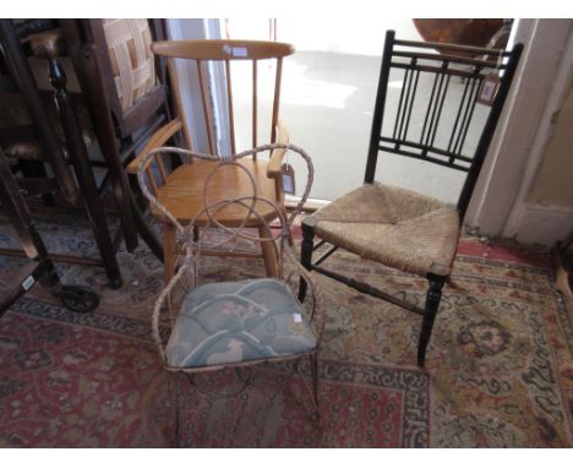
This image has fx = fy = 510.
<question>what is distance of the floral cushion at (239, 325) to the camera
Use m.</question>
<answer>About 1.08 m from the camera.</answer>
<question>what is distance of the black spindle chair at (427, 141) to the camera
Use m.</question>
<answer>About 1.40 m from the camera.</answer>
<question>what is distance of the chair's curved top rail at (216, 168) to the camera
Use m.</question>
<answer>About 1.20 m from the camera.</answer>
<question>what is distance of the spot at (544, 43) to the camera
Use m.</question>
<answer>About 1.42 m from the camera.</answer>
